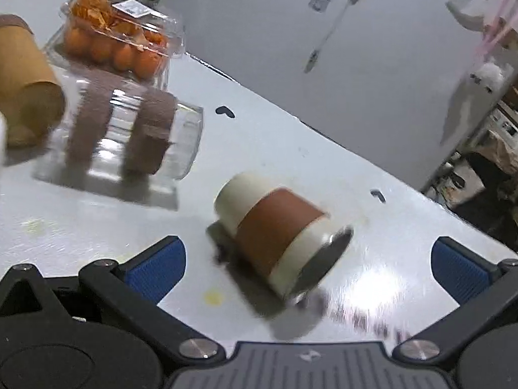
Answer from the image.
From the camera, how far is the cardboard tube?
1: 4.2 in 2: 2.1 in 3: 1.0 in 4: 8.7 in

4

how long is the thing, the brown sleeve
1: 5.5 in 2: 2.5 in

2

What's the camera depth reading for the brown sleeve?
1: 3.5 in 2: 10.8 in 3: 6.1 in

2

